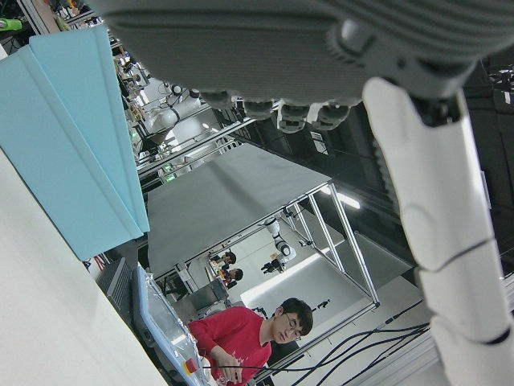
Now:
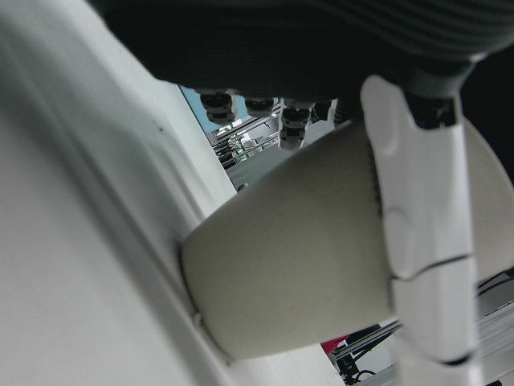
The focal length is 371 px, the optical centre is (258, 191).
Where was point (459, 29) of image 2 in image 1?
on the gripper
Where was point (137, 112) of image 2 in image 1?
out of view
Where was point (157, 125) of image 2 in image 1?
out of view
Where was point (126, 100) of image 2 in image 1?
out of view
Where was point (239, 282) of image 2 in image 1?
out of view
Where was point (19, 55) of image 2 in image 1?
out of view
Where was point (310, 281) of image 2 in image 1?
out of view
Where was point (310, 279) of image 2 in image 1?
out of view
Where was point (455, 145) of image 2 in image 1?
moved
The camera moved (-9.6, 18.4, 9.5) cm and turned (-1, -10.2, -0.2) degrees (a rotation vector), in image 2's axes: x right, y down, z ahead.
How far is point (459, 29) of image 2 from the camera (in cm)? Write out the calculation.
Same point in image 1: it moves with the camera, so can't triangulate
Estimated depth: about 5.8 cm
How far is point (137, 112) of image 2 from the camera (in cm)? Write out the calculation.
Same point in image 1: out of view, so can't triangulate
Estimated depth: about 20.0 cm
